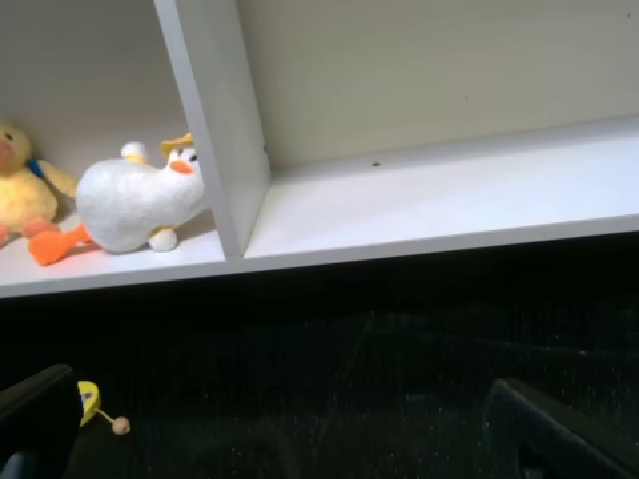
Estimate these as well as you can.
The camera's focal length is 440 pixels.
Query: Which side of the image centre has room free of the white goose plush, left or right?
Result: right
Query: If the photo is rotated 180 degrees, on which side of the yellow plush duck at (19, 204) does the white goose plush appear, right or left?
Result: left
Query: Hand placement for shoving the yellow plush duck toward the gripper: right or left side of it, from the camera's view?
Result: left
